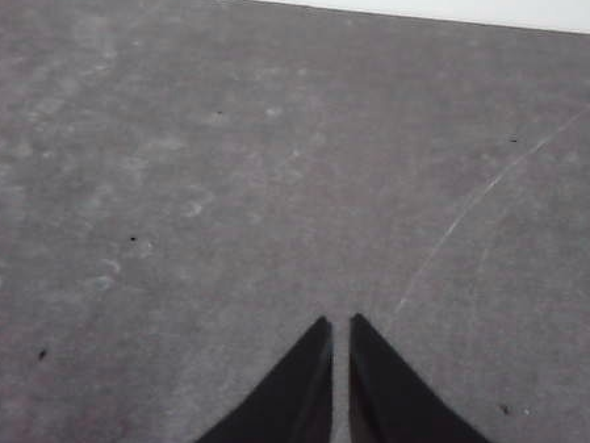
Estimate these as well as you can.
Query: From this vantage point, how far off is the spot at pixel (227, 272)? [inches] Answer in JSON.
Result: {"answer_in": 12.2}
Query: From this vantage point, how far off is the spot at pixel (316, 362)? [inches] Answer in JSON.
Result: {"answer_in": 4.0}
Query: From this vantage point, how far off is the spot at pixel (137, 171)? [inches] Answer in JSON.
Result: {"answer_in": 15.0}
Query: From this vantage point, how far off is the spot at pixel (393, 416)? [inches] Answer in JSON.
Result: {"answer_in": 3.3}
